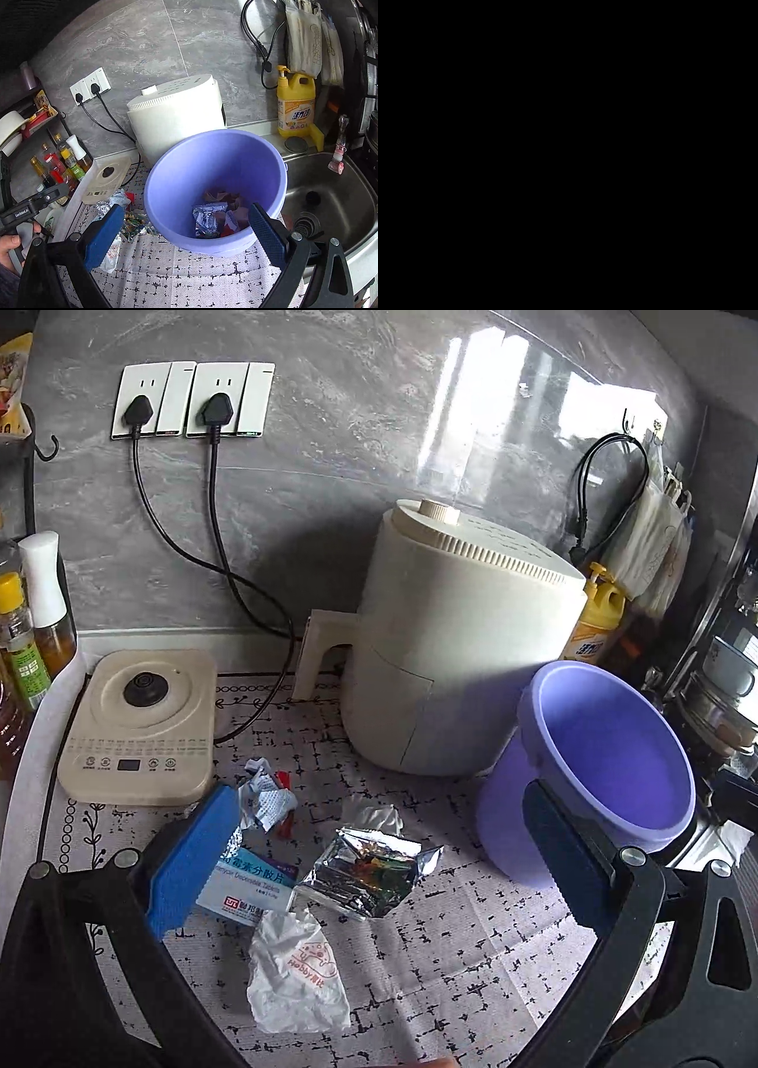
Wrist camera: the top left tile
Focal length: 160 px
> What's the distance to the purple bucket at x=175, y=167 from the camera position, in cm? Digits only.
27.6
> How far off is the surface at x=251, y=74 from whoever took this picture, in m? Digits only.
0.424
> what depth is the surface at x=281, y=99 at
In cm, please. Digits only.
39.9
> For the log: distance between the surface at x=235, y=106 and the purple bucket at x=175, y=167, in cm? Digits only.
33.5
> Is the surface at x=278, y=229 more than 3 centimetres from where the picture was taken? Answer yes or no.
yes
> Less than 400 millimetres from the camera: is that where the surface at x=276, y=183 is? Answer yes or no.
yes
